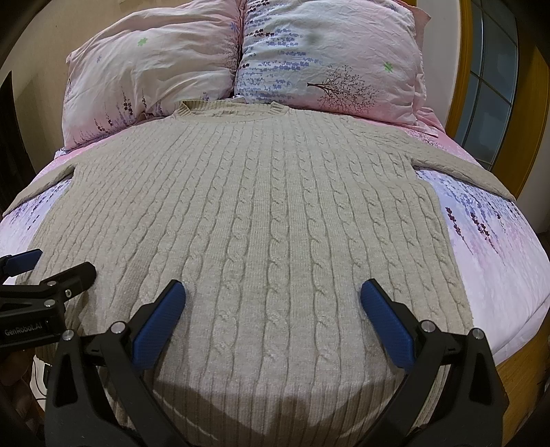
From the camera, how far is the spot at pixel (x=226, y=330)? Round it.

10cm.

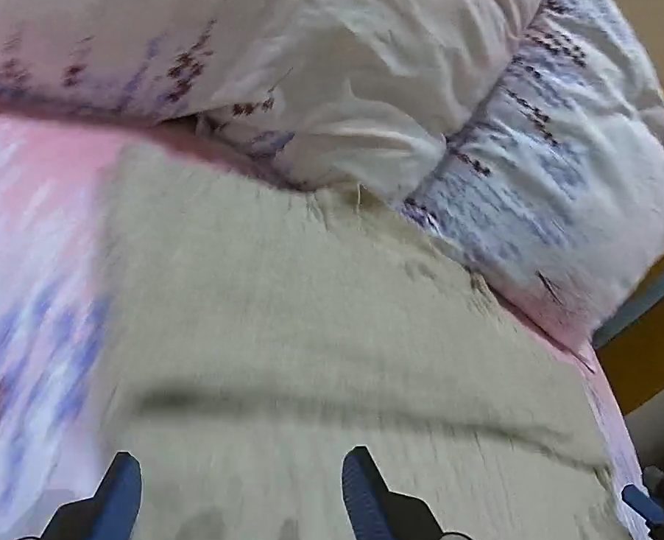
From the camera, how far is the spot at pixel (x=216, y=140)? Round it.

31cm.

